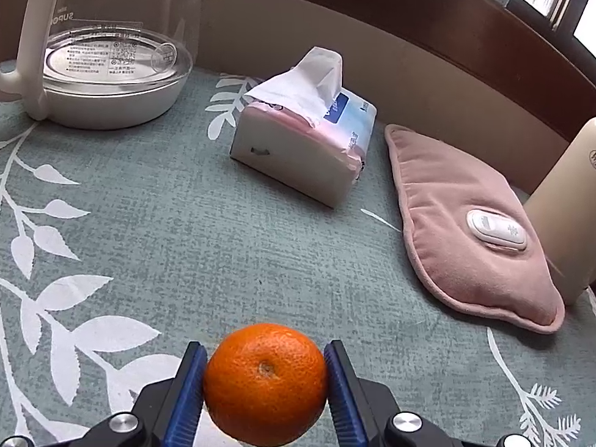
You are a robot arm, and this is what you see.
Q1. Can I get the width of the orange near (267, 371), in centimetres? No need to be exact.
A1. About 4 centimeters

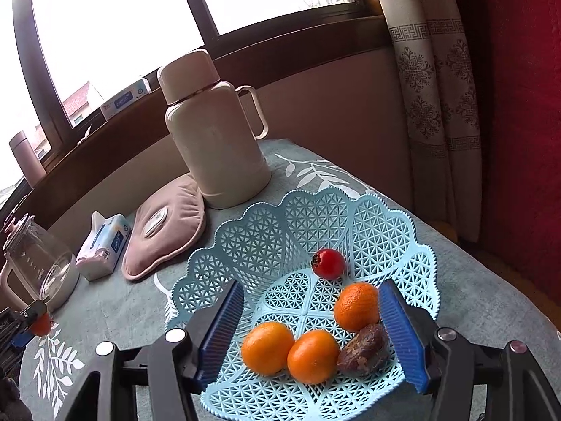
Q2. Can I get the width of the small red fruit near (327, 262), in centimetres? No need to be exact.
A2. About 3 centimeters

